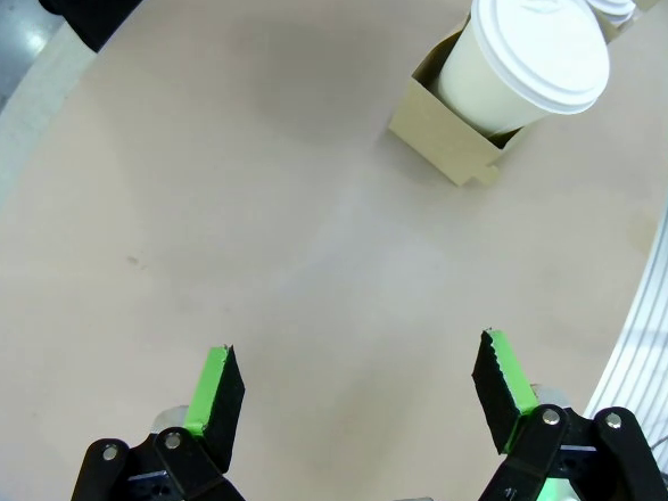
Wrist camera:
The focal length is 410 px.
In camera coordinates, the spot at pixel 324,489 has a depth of 31 centimetres.
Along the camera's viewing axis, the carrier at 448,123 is 27 centimetres out.
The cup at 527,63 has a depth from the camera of 17 centimetres.
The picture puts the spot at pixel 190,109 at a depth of 34 centimetres.
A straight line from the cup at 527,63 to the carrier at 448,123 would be 10 centimetres long.
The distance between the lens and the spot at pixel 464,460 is 32 centimetres.
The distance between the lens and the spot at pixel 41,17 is 119 centimetres.
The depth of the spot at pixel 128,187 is 33 centimetres.
